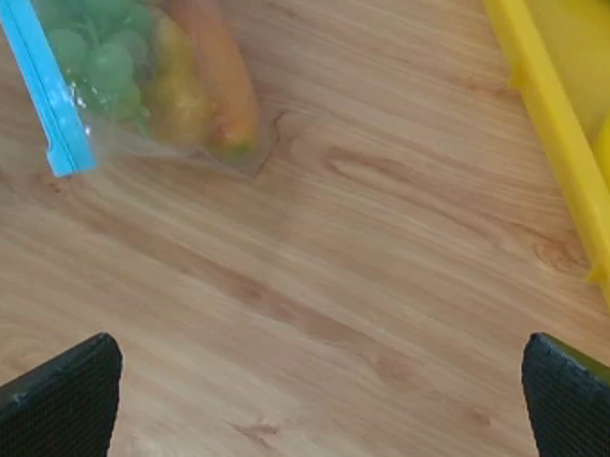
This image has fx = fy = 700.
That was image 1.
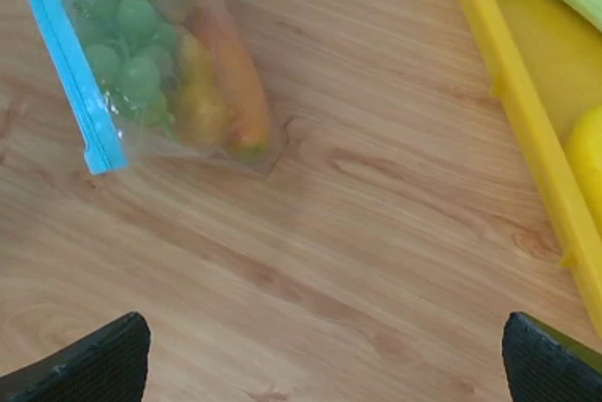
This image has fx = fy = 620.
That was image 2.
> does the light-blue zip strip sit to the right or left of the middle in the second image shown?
Left.
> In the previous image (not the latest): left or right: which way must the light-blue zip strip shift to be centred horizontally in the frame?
Right.
